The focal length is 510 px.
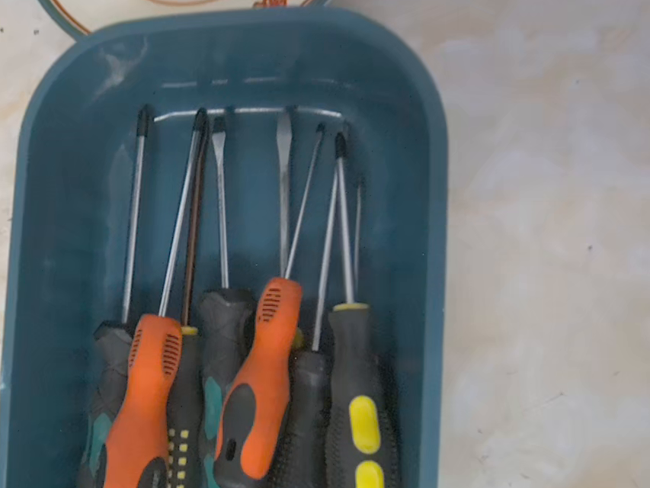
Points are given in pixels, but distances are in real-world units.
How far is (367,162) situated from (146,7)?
132 mm

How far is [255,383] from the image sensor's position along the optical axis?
211 mm

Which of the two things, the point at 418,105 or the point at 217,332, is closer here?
the point at 418,105

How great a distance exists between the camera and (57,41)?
259 millimetres

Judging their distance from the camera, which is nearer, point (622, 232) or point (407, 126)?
point (407, 126)

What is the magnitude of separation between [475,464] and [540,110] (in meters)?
0.14

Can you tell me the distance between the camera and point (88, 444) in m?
0.22

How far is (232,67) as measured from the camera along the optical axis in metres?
0.22

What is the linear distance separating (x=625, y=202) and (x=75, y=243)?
24.1cm

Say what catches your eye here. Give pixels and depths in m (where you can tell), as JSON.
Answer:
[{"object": "teal plastic tub", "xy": [405, 172]}, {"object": "screwdrivers", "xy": [261, 386], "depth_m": 0.211}]

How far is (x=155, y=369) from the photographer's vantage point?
20.8cm

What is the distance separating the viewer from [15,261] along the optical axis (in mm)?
189

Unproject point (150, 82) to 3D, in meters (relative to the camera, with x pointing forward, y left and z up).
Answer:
(0.219, 0.079, 0.068)

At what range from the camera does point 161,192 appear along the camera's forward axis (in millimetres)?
249

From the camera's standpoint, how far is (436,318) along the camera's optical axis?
186mm

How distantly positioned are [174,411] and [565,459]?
16.5 cm

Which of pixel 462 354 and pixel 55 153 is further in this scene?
pixel 462 354

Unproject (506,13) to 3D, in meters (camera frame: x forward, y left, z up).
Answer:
(0.254, -0.075, 0.094)
